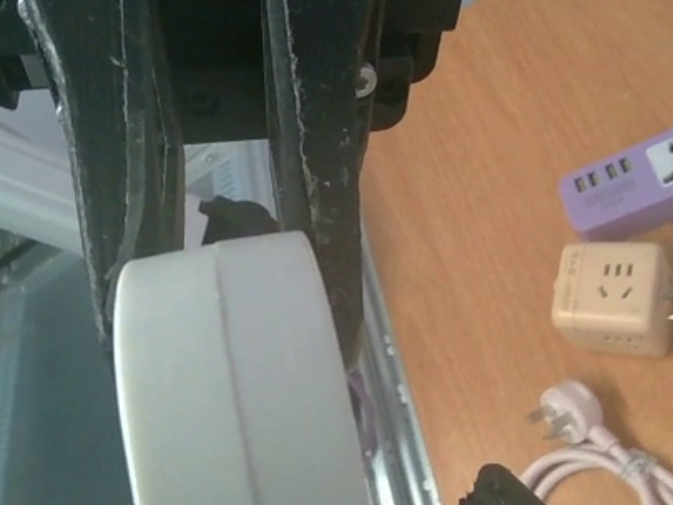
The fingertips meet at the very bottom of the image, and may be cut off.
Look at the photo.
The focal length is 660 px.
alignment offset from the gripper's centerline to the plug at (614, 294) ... 15.6 cm to the right, 10.7 cm down
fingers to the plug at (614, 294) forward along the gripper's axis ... 26.2 cm
